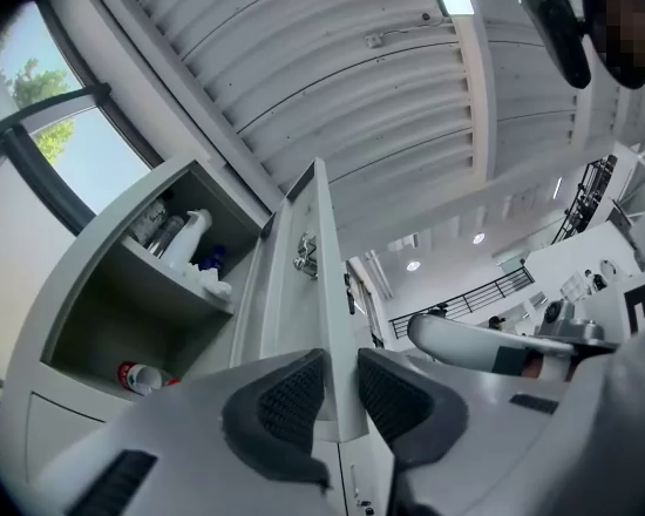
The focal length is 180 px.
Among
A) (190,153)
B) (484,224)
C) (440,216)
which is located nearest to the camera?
(190,153)

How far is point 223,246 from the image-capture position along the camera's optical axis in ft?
1.704

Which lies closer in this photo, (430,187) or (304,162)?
(304,162)

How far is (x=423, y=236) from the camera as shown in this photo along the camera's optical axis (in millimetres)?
5429

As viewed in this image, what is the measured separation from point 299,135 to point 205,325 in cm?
130.3

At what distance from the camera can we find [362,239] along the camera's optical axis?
1574 millimetres

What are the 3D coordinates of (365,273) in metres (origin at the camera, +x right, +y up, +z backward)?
(1.361, -0.505, -5.522)

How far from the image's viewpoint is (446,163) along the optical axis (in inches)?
50.62

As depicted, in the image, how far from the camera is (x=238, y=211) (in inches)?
16.58

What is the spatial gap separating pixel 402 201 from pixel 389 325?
5967 mm

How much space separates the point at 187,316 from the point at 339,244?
141.0 cm

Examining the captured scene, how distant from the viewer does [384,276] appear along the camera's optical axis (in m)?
6.062

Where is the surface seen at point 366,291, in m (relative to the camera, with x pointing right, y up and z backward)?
(1.545, -1.183, -6.053)

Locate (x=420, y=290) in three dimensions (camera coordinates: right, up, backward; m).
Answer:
(3.662, -1.203, -5.997)

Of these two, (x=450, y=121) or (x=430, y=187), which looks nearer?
(x=450, y=121)

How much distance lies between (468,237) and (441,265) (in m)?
1.705

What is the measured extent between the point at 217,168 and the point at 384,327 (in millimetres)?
6322

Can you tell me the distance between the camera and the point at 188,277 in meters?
0.298

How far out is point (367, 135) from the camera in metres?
1.160

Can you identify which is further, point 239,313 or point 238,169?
point 238,169

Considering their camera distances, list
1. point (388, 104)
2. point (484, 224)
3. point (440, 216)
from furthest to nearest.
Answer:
point (484, 224) → point (440, 216) → point (388, 104)

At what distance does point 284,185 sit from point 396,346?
6713 millimetres

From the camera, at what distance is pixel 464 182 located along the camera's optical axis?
1308mm
